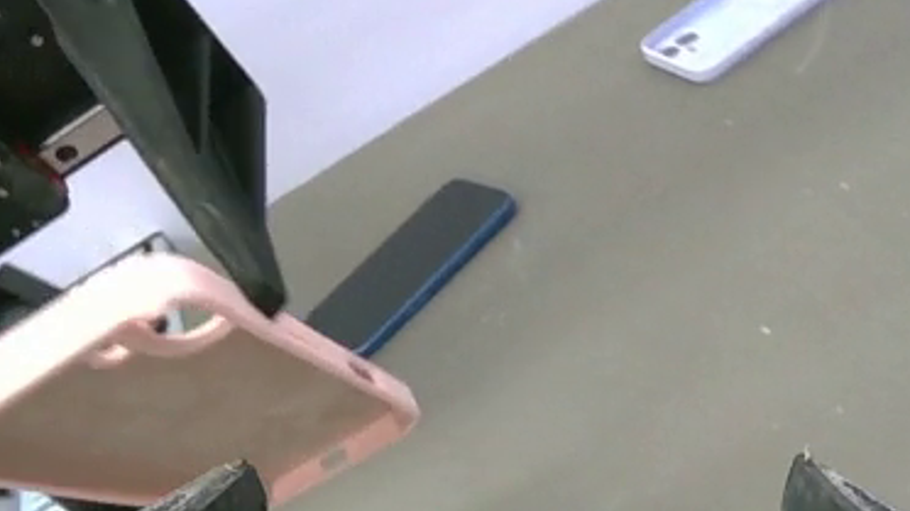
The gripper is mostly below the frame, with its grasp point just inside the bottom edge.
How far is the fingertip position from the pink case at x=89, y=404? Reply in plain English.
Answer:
11.3 cm, roughly.
